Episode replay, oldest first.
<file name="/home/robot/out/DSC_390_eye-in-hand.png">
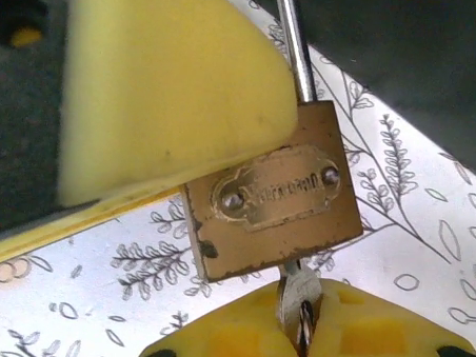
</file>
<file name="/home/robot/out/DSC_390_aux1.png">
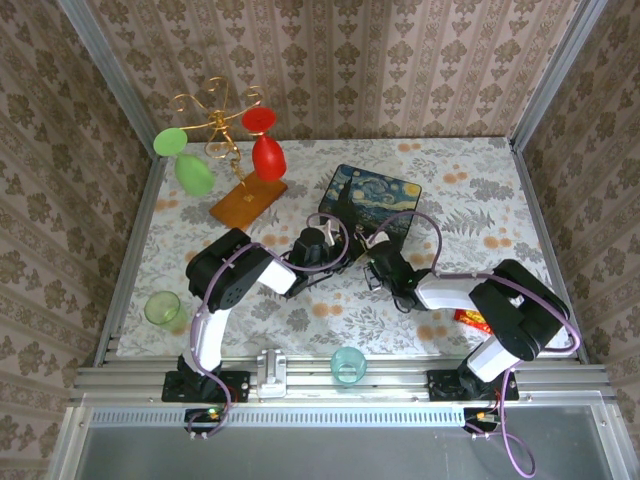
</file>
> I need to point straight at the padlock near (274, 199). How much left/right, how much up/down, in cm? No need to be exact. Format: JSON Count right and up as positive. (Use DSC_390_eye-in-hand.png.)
{"right_cm": -1, "up_cm": 4}
